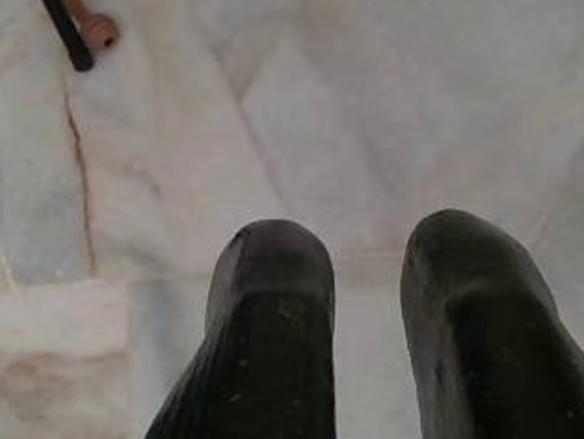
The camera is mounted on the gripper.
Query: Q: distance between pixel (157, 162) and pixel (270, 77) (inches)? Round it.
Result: ~6 inches
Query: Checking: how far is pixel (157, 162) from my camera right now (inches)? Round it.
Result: ~31 inches
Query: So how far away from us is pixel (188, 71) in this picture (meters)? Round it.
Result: ~0.80 meters
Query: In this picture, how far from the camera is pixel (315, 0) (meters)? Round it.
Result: ~0.77 meters
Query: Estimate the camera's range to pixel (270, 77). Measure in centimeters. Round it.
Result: ~77 centimeters
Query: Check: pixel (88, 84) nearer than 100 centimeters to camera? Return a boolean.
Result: true
